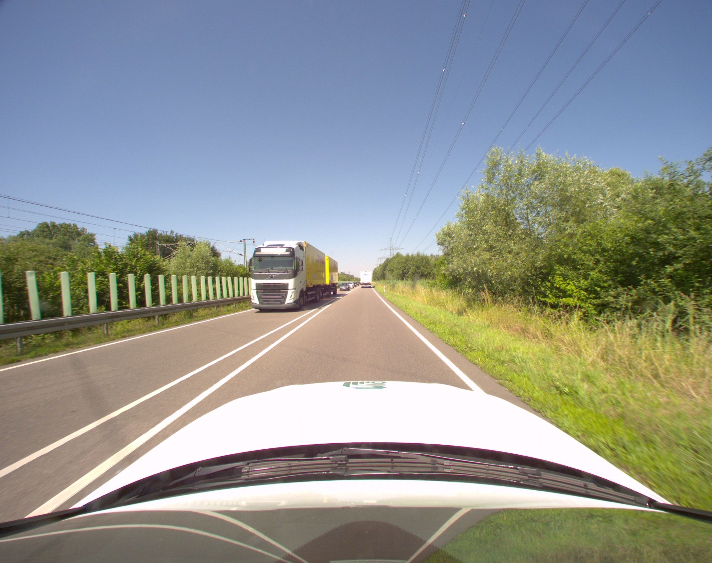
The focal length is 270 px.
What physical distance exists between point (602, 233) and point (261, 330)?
35.9ft

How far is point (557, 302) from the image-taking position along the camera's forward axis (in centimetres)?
808

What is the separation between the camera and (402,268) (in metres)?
47.1

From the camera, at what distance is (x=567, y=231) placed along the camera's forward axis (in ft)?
25.9

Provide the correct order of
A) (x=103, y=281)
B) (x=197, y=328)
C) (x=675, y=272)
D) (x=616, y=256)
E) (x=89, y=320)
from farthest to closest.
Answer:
(x=103, y=281) > (x=197, y=328) > (x=89, y=320) > (x=616, y=256) > (x=675, y=272)

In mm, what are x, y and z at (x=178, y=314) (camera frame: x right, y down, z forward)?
(-8057, 1497, 11770)

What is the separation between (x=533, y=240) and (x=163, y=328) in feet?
51.0

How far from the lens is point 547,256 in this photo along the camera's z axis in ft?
30.3

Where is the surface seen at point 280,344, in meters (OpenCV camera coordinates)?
(-1.99, 1.59, 6.59)

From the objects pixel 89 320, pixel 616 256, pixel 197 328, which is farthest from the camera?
pixel 197 328

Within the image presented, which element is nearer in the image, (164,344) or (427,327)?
(164,344)

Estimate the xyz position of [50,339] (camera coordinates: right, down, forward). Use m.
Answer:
(-9.64, 1.84, 8.26)

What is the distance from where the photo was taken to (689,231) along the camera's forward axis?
601cm

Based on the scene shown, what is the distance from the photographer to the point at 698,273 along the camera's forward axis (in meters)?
5.45

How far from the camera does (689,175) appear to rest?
588cm

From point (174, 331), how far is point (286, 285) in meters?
6.40

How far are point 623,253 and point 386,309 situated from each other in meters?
9.50

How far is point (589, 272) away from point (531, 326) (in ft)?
9.11

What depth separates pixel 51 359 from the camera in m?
5.69

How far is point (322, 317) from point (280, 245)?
668 centimetres

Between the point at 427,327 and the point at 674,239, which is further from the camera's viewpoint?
the point at 427,327

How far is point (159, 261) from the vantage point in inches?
560

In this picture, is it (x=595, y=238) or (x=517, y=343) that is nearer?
(x=517, y=343)
